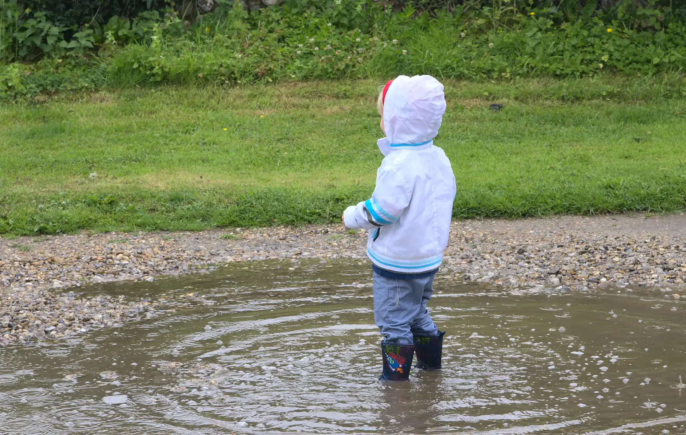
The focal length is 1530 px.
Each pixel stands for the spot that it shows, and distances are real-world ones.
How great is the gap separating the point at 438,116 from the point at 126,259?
6.08 meters

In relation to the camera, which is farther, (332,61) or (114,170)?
(332,61)

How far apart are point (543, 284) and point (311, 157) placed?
26.8 ft

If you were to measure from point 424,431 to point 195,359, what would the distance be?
6.93ft

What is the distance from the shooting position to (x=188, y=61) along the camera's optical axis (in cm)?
2362

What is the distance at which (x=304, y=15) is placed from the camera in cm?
2583

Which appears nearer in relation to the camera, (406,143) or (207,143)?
(406,143)

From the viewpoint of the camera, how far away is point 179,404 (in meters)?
7.31

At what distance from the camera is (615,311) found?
988 centimetres

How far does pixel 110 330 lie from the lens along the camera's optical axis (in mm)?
9586

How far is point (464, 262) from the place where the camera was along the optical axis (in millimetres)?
12531

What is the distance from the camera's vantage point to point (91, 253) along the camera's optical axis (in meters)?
13.1

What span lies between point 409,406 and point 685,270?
4.84 meters

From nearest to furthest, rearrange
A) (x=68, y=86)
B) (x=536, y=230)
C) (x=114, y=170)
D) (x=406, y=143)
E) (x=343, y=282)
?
(x=406, y=143) < (x=343, y=282) < (x=536, y=230) < (x=114, y=170) < (x=68, y=86)

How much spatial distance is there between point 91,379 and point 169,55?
54.2 ft

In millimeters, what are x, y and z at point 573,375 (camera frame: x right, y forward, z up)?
(1187, 7883, -815)

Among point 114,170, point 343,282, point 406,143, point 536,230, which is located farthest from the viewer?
point 114,170

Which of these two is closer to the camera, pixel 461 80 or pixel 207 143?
pixel 207 143

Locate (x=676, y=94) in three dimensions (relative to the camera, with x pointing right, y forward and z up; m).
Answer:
(4.91, 22.53, 1.82)

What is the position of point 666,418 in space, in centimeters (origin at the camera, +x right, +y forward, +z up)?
(143, 677, -89)

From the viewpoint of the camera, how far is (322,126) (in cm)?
2125

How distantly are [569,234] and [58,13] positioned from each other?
13.9m

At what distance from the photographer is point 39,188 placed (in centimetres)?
1672
